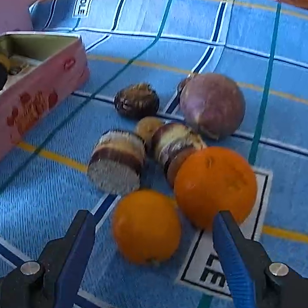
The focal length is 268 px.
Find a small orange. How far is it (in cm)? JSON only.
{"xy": [146, 225], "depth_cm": 12.2}
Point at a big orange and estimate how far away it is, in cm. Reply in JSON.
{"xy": [214, 184], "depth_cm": 13.0}
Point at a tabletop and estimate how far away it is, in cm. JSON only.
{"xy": [301, 56], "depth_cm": 28.9}
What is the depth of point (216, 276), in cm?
12.7
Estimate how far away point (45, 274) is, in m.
0.072
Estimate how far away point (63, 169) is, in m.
0.184
